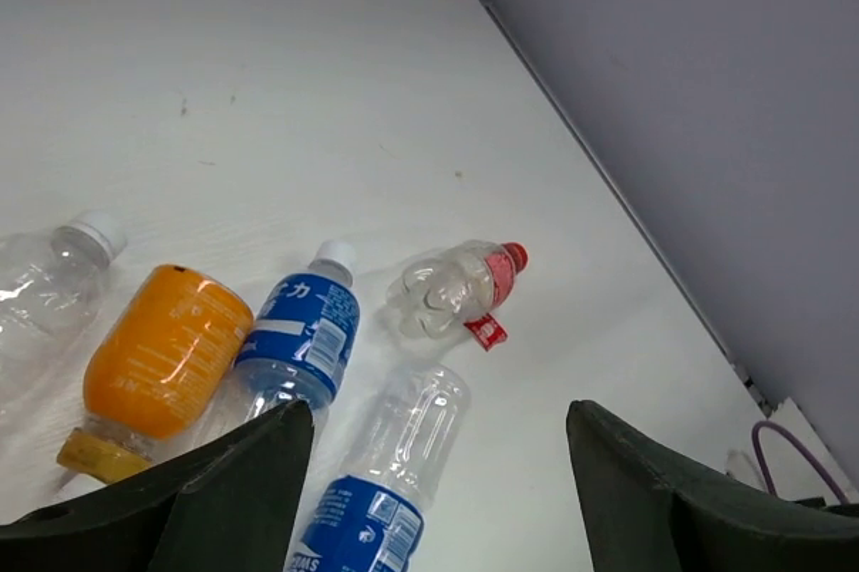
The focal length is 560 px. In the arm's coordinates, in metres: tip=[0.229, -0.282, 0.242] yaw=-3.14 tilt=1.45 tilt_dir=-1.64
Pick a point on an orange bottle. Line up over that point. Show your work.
Orange bottle: at (157, 370)
Going straight down, the gripper lands at: (259, 558)
Error right in the picture ≈ -0.077 m
Error up in the picture ≈ 0.075 m
Picture right, in the arm's axes = (cos(yaw), sin(yaw)) = (cos(-3.14), sin(-3.14)) = (-1.000, -0.002)
Picture up, in the arm's axes = (-sin(yaw), cos(yaw)) = (0.002, -1.000)
Move = error right · picture right + error up · picture up = -0.077 · (-1.000, -0.002) + 0.075 · (0.002, -1.000) = (0.077, -0.075) m
New position = tip + move = (0.229, -0.282) + (0.077, -0.075) = (0.306, -0.357) m
Distance to move = √(0.077² + (-0.075)²) = 0.107 m
Lined up to begin with (within 0.02 m)? 0.107 ≥ 0.02, so no
